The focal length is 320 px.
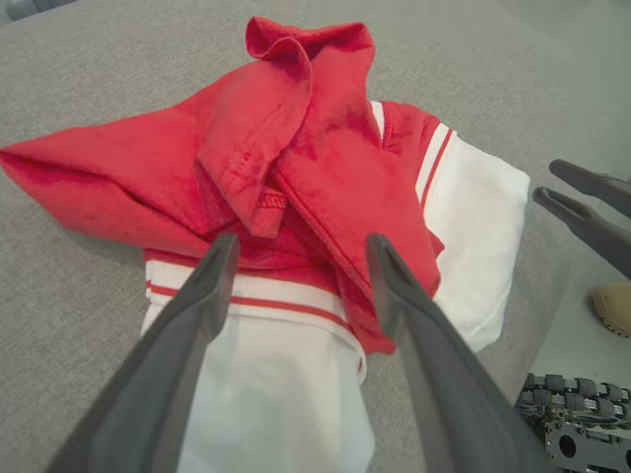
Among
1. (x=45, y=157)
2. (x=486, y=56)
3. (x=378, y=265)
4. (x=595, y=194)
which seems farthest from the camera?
(x=486, y=56)

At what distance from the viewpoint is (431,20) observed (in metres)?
0.36

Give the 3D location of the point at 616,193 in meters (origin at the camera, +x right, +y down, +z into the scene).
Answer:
(0.194, -0.028, 0.212)

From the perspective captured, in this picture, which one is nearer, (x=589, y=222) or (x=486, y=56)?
(x=589, y=222)

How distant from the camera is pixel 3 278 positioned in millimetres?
144

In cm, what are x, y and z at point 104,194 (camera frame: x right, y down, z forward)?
(-8.8, -1.7, 12.7)

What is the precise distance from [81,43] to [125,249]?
0.607 ft

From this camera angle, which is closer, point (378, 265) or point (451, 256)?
point (378, 265)

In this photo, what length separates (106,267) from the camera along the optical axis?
159 millimetres

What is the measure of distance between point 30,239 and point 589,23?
2233 mm

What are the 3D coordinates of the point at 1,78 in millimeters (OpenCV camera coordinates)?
(-217, -110, 195)

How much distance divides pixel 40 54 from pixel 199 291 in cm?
26.7

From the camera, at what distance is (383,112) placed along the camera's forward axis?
22.9 cm

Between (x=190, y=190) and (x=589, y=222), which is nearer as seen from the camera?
(x=190, y=190)

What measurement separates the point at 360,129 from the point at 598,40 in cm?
198.2

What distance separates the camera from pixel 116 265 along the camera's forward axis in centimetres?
16.1

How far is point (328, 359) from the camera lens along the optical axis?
0.444 feet

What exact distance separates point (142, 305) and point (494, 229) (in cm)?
21.3

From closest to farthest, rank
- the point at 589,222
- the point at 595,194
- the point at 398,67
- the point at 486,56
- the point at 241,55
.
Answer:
the point at 589,222
the point at 595,194
the point at 241,55
the point at 398,67
the point at 486,56

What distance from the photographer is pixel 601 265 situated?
0.75 m

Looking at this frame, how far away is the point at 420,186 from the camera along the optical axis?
22.9 centimetres

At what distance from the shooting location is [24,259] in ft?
0.49

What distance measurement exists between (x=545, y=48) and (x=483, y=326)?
41.8cm
